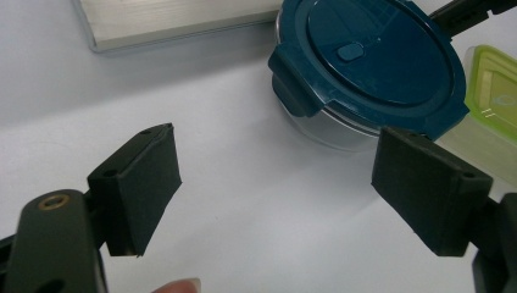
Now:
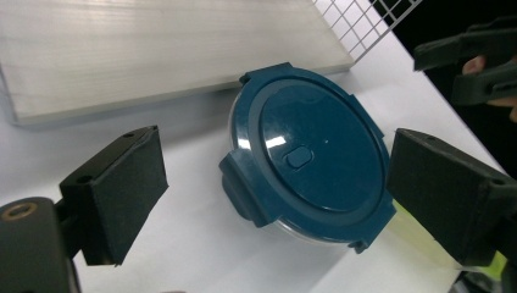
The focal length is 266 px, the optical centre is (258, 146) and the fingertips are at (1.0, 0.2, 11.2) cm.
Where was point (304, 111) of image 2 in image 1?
[353, 12]
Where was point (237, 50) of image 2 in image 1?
out of view
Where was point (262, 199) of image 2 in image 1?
[312, 84]
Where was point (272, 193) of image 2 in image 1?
[322, 80]
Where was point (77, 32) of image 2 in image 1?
out of view
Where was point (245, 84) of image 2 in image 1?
out of view
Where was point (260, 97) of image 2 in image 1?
[306, 0]
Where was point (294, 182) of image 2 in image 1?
[346, 73]
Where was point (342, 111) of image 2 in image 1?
[394, 13]
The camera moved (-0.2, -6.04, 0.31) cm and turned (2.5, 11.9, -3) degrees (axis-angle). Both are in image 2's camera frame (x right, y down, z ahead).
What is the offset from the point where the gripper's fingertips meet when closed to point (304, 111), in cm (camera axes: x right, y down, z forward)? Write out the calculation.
Match in image 1: (353, 12)
Lens distortion: small
Without the rotation = (353, 12) rotated by (-2.5, -11.9, 3) degrees = (299, 36)
Parallax in y = 36 - 111 = -75 px
Pixels from centre = 36 - 146 = -110 px
Depth = (focal length * move down - pixels from centre * move ahead) / parallax = (266 * (-6.04) - (-110) * 0.31) / (-75) = (-1606.64 - (-34.1)) / (-75) = -1572.54 / (-75) = 21.0 cm
Right of the camera = (x - centre x) * depth / focal length = (304 - 258) * 21.0 / 266 = 3.6 cm
Down from the camera = (y - centre y) * depth / focal length = (111 - 146) * 21.0 / 266 = -2.8 cm
From the fingertips = (right, down, depth) - fingertips = (3.6, -2.8, 21.0) - (1.0, 0.2, 11.2) = (2.6, -3.0, 9.8) cm
If I closed now, would that point be between the fingertips? no
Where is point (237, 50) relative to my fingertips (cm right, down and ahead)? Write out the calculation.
Match in image 1: out of view, so can't triangulate
Depth by eye ~ 29.0 cm
Right of the camera = (x - centre x) * depth / focal length = (237 - 258) * 29.0 / 266 = -2.3 cm
Down from the camera = (y - centre y) * depth / focal length = (50 - 146) * 29.0 / 266 = -10.5 cm
From the fingertips = (right, down, depth) - fingertips = (-2.3, -10.5, 29.0) - (1.0, 0.2, 11.2) = (-3.3, -10.7, 17.8) cm
If I closed now, would that point be between the fingertips? no
